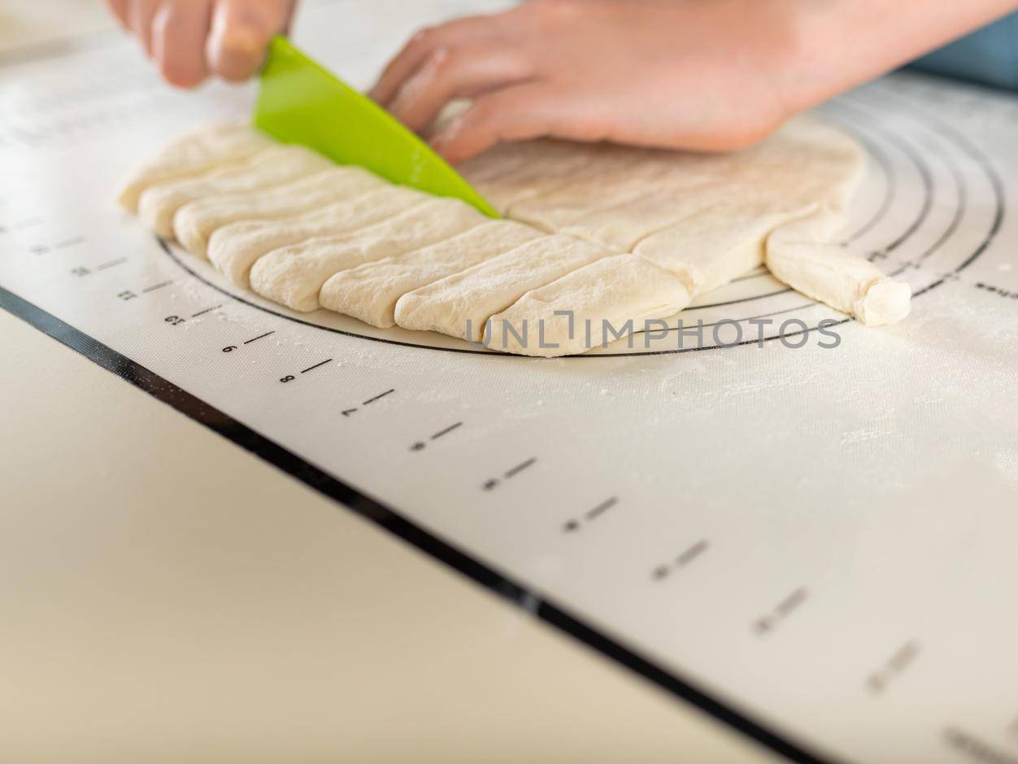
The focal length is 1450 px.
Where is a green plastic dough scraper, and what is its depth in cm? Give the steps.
Position in the image: (350, 128)
Endpoints: (262, 73), (498, 216)
Size in pixels = sqrt((498 - 262)^2 + (216 - 73)^2) = 276 px
Actual size: about 10.5 cm
Distance = focal length * actual size / size in pixels = 1450 * 10.5 / 276 = 55.2 cm
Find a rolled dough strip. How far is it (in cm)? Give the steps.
Position in the image: (355, 250)
Endpoints: (254, 289), (472, 208)
Size in pixels = sqrt((472 - 254)^2 + (289 - 208)^2) = 233 px
Actual size: about 7.8 cm
Distance = focal length * actual size / size in pixels = 1450 * 7.8 / 233 = 48.5 cm
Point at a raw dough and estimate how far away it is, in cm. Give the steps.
Position in the image: (511, 263)
Endpoints: (121, 198), (908, 289)
Size in pixels = sqrt((908 - 121)^2 + (289 - 198)^2) = 792 px
Actual size: about 27.5 cm
Distance = focal length * actual size / size in pixels = 1450 * 27.5 / 792 = 50.3 cm
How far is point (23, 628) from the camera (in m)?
0.358
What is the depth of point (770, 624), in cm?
35.8
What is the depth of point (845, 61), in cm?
54.9
